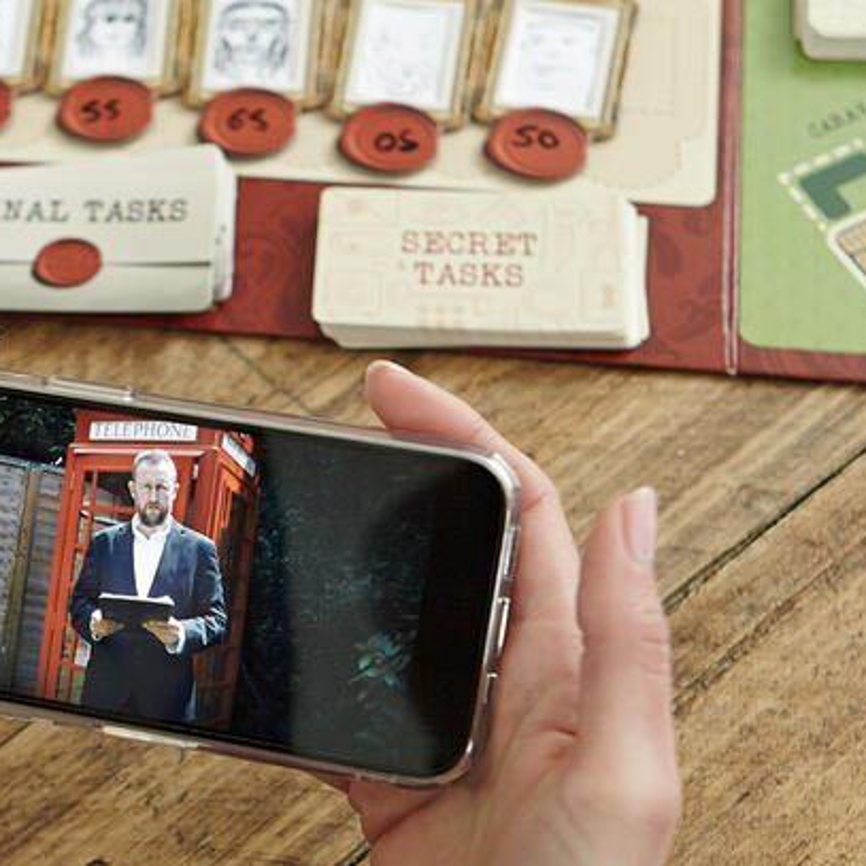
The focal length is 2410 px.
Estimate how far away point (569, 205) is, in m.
0.66
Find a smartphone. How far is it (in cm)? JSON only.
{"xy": [171, 569], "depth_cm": 54.1}
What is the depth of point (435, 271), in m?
0.66
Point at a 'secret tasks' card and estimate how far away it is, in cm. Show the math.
Position in the image: (479, 267)
Opposite edges: (318, 267), (645, 271)
Size in the image = √((645 - 318)² + (271 - 267)²) = 327 px
True size ≈ 8.9 cm
Distance = focal length · true size / size in the image = 2410 · 8.9 / 327 = 65.6 cm
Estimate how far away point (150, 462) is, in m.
0.54
